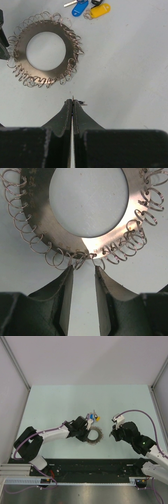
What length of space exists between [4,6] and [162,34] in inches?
13.91

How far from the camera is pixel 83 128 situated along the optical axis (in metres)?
0.077

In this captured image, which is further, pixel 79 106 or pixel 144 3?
pixel 144 3

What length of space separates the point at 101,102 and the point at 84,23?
6.85 inches

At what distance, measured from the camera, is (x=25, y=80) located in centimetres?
29.7

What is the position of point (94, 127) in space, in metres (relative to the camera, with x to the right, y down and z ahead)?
(0.005, 0.023, 0.078)

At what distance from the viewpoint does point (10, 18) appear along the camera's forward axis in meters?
0.316

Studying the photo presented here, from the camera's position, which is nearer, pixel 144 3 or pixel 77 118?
pixel 77 118

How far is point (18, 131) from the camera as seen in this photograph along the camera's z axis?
33mm

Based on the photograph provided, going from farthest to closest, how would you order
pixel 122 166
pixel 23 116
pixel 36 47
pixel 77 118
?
pixel 36 47 > pixel 23 116 > pixel 77 118 > pixel 122 166

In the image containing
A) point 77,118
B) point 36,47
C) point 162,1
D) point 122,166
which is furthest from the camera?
point 162,1

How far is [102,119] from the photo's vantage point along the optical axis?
0.290m

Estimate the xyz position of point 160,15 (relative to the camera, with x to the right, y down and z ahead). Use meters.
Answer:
(0.163, -0.146, 0.323)

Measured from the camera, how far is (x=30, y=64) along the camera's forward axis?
302mm

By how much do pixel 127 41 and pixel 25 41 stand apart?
22.0cm

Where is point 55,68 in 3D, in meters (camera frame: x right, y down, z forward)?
(-0.059, -0.033, 0.301)

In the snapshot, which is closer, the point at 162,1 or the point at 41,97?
the point at 41,97

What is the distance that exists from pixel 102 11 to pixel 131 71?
143mm

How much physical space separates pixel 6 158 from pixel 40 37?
0.315m

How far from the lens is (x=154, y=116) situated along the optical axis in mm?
293

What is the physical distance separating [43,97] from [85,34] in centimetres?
15.9

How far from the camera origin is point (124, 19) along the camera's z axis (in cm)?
32.1

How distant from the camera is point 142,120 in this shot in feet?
0.957
